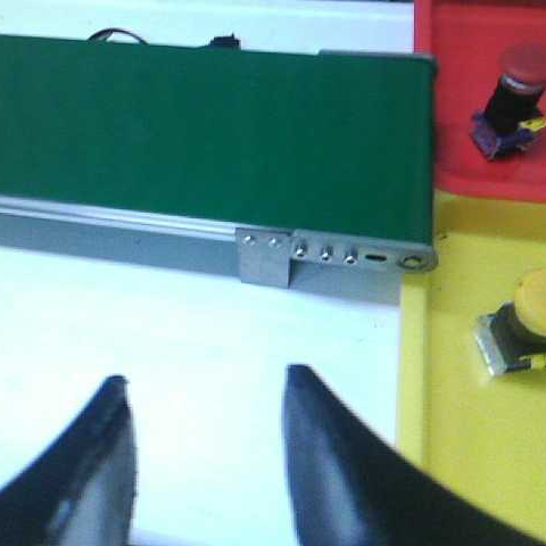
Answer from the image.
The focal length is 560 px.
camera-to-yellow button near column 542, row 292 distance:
28 centimetres
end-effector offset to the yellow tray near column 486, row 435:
Right: 16 centimetres, down: 14 centimetres, forward: 17 centimetres
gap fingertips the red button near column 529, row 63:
35 centimetres
